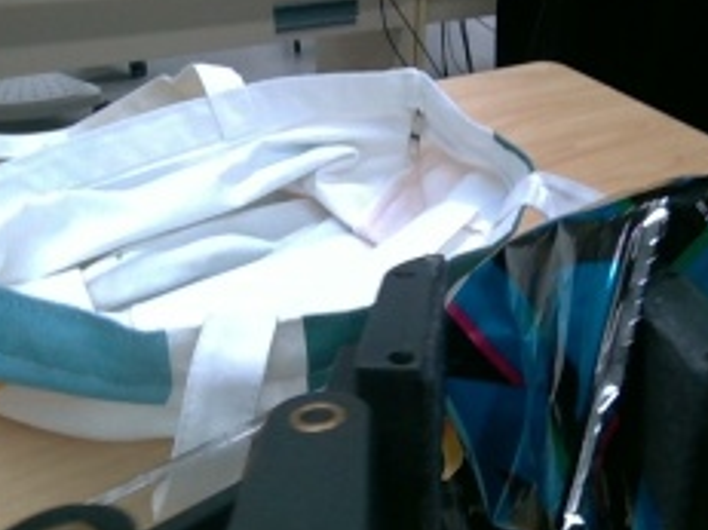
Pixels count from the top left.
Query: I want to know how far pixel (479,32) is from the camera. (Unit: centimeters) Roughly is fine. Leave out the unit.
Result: 191
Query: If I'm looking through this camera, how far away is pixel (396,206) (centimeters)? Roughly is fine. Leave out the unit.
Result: 44
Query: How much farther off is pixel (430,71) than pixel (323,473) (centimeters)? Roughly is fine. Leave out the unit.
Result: 178
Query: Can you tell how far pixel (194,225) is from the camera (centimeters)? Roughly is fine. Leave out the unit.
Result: 41
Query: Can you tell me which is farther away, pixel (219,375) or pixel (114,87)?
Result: pixel (114,87)
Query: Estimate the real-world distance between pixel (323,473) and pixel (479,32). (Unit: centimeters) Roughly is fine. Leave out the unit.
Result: 201
